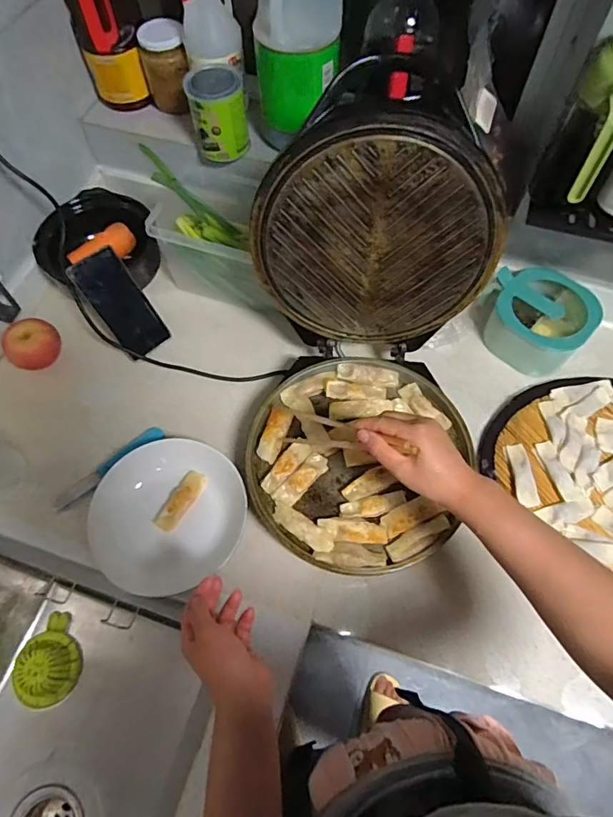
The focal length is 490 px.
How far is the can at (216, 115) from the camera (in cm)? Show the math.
Edges: (209, 66), (232, 163)
Real size ~ 15.1 cm
Size in pixels = sqrt((232 - 209)**2 + (163 - 66)**2) = 100 px
Distance from the camera = focal length * real size / size in pixels = 490 * 15.1 / 100 = 74.0 cm
